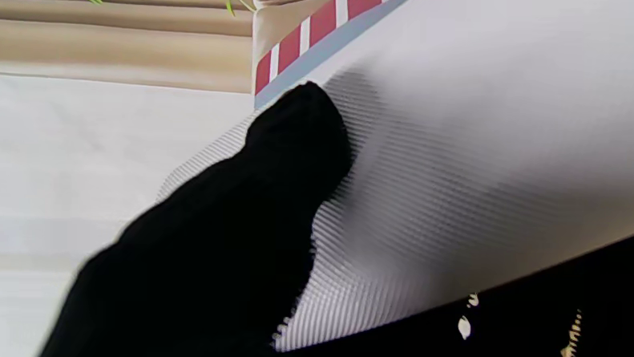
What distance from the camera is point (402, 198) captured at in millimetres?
91

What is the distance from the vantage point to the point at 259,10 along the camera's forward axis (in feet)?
1.882

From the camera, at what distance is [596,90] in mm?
74

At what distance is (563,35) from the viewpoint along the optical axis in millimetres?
76

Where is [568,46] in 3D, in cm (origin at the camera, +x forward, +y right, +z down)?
(7.6, 4.5, -2.3)

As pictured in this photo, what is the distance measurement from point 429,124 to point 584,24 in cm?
3.2

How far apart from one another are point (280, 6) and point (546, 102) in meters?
0.545

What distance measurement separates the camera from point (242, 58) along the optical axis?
0.596m

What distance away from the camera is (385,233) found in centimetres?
9.4

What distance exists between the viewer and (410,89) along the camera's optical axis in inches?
3.60

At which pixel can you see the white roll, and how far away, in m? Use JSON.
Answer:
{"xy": [535, 91], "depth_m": 0.078}

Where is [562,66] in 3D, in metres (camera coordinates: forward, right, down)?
(0.076, 0.044, -0.020)

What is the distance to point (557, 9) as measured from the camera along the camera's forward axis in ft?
0.253
